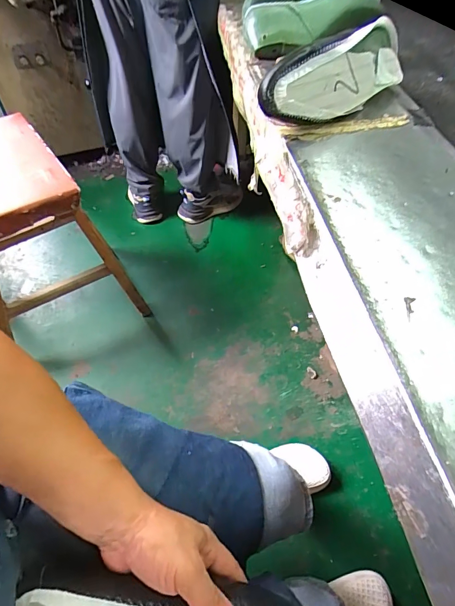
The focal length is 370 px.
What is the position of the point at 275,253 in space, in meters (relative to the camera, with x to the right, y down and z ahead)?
(0.176, -0.180, 1.369)

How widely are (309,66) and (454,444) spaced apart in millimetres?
471

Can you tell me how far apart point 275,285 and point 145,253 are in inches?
18.98

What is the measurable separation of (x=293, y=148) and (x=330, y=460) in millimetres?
755

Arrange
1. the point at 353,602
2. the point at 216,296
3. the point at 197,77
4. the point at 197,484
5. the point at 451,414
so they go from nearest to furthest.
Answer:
the point at 451,414 < the point at 197,484 < the point at 353,602 < the point at 197,77 < the point at 216,296

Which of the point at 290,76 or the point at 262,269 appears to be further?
the point at 262,269

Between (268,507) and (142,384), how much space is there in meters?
0.683

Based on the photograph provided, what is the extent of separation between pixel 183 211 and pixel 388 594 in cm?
127.2

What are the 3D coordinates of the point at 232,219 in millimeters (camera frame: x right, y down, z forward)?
(18, -330, 1487)

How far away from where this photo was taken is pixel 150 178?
1.339 m

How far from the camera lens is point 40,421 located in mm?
300

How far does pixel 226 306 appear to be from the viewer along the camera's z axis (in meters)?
1.178

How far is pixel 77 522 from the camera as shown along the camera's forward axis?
306 millimetres

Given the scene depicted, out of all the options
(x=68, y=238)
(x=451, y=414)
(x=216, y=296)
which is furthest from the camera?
(x=68, y=238)

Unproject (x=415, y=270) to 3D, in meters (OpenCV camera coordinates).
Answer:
(0.186, -0.033, 0.370)

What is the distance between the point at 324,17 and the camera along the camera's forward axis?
2.298 feet

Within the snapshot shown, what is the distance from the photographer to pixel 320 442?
3.138 feet

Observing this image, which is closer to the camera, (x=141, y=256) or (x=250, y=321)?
(x=250, y=321)

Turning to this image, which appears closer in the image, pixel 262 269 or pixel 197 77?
pixel 197 77

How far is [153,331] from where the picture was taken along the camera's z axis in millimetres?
1144

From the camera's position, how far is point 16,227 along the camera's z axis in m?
0.712

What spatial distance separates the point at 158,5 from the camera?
0.900 meters

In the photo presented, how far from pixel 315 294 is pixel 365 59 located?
0.395 meters
